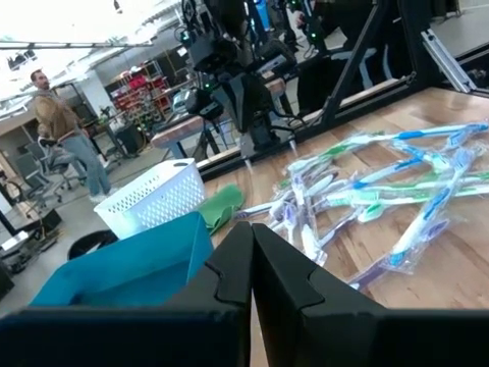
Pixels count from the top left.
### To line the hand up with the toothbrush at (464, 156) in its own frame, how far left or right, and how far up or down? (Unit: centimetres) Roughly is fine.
The sideways and vertical offset from the gripper's axis to the toothbrush at (464, 156) is 27 cm right and 4 cm down.

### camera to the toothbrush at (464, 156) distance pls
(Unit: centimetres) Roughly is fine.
39 cm, roughly.

